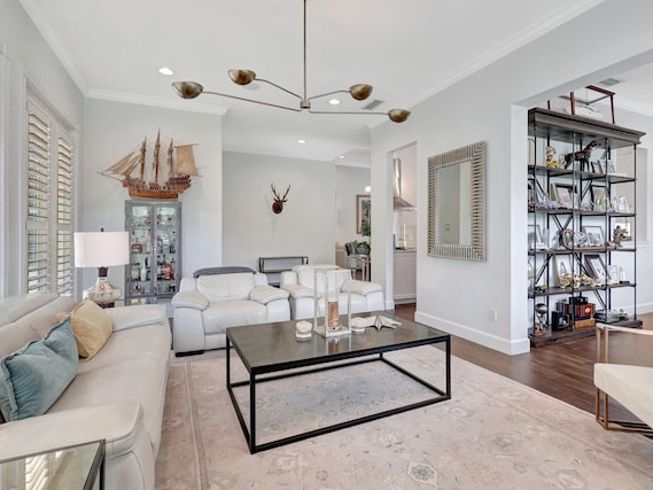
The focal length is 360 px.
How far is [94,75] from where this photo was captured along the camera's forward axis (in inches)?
158

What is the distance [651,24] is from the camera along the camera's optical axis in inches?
91.0

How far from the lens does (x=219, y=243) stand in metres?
5.18

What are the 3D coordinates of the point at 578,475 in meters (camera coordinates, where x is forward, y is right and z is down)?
(1.66, 1.20, 1.10)

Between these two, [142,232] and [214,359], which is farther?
[142,232]

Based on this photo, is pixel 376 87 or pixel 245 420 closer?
pixel 245 420

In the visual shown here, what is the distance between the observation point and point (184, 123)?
488 centimetres

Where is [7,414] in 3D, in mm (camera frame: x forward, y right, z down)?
(1344, -1176, 627)

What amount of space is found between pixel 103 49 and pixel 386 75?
285 cm

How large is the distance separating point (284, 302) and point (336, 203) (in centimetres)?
557

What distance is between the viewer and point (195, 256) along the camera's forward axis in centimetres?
507

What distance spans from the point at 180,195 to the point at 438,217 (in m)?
3.44

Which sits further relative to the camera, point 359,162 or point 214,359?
point 359,162

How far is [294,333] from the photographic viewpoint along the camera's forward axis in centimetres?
253

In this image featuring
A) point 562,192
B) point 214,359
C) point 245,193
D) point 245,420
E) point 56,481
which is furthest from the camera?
point 245,193

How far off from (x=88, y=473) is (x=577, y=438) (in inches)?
90.7

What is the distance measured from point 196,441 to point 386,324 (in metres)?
1.45

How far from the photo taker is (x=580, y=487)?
1.59 m

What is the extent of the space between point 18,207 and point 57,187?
1.17 m

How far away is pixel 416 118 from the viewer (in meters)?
4.62

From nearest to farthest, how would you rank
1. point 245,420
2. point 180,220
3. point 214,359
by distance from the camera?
1. point 245,420
2. point 214,359
3. point 180,220

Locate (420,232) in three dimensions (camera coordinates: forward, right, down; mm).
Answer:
(4642, 1237, -165)

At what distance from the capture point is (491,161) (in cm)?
353
